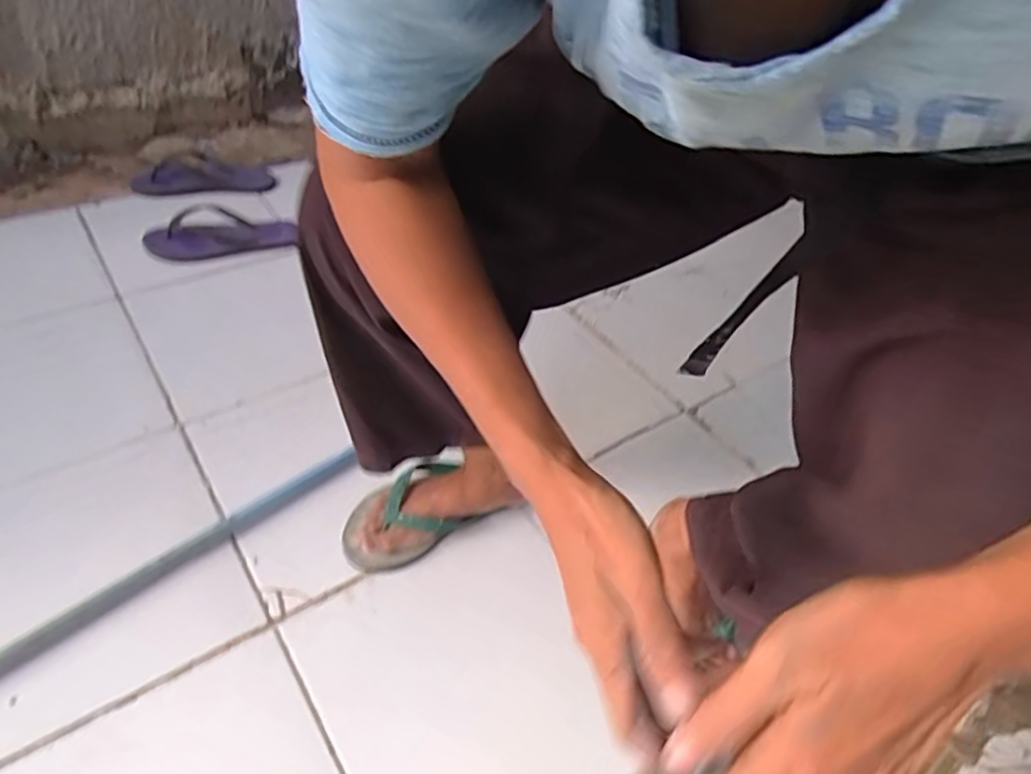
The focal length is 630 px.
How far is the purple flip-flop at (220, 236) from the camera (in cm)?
113.8
